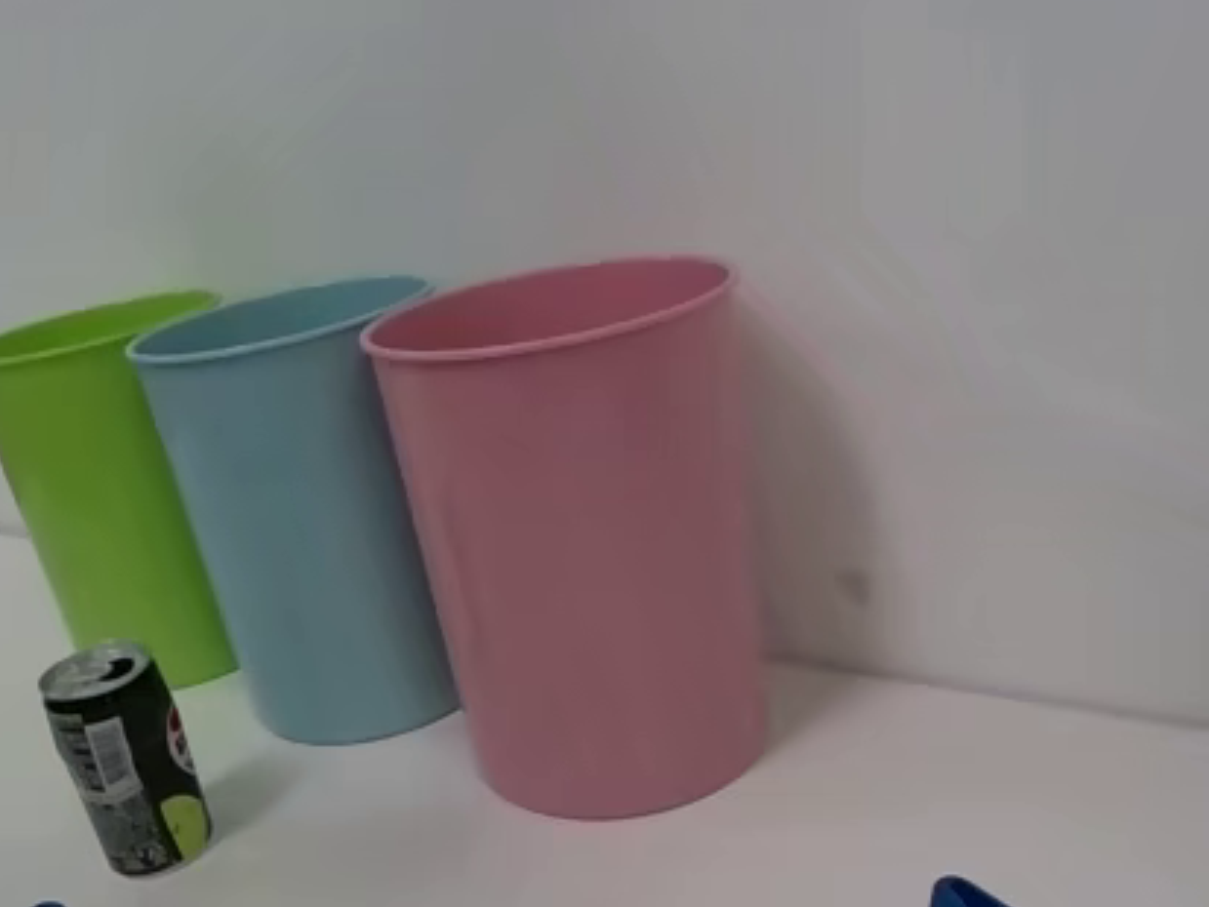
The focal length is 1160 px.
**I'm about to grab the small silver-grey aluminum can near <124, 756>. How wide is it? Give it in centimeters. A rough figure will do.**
5

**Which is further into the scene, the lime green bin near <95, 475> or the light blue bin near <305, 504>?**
lime green bin

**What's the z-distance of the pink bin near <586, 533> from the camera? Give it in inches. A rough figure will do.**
18

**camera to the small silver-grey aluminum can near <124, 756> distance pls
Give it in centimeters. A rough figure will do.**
52

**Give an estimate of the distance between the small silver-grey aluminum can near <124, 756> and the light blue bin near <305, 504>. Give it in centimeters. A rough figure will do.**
15

